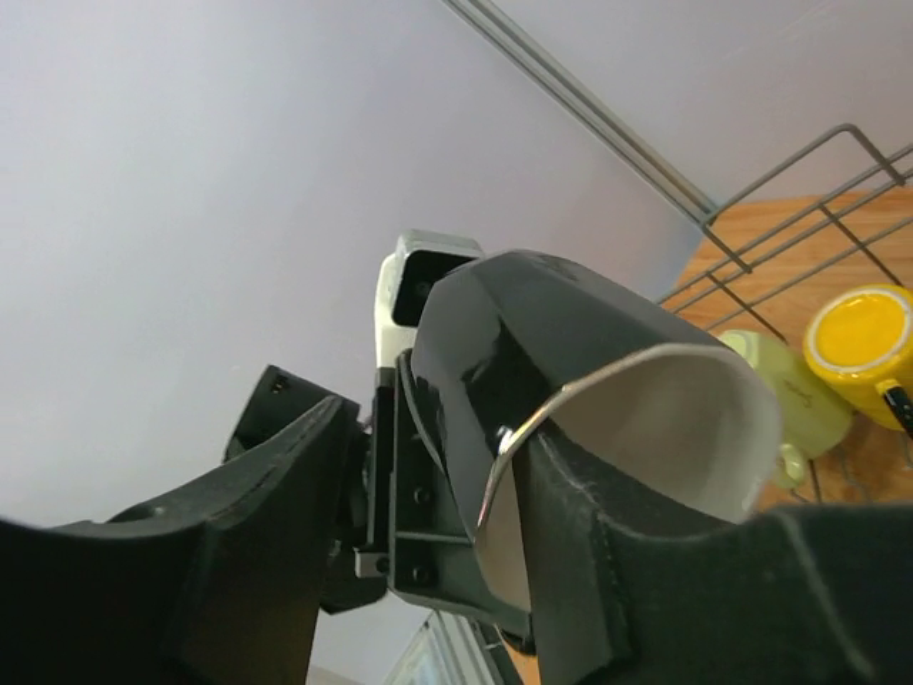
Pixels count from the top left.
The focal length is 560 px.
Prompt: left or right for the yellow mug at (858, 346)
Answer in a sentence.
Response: To bring the tool in line with the yellow mug at (858, 346), nudge it right.

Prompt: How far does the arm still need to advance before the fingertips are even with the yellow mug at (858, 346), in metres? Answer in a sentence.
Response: The remaining forward travel before the fingers are even with the yellow mug at (858, 346) is 0.172 metres.

